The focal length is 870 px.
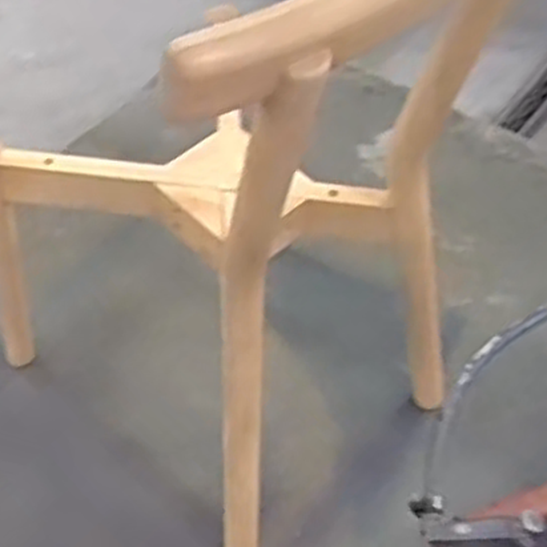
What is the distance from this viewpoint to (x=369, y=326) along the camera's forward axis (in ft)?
4.284

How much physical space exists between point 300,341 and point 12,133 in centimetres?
151.6

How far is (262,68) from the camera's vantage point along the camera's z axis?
1.854ft

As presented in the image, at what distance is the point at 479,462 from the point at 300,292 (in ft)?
1.166

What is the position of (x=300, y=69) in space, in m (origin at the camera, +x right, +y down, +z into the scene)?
(0.015, -0.129, 0.582)

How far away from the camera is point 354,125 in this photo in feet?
5.351

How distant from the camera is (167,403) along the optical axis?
124.6 cm

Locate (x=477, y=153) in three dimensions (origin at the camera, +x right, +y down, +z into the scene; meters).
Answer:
(0.349, -0.204, 1.614)

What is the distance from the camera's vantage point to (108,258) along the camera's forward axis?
4.579 ft

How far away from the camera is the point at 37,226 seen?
1424 millimetres

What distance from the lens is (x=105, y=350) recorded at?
132.9 cm

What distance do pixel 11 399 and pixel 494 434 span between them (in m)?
0.700

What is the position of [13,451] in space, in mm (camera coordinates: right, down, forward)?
(-385, 264, 1241)

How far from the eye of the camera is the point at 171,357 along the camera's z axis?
1.283 metres

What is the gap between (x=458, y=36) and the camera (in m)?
0.806
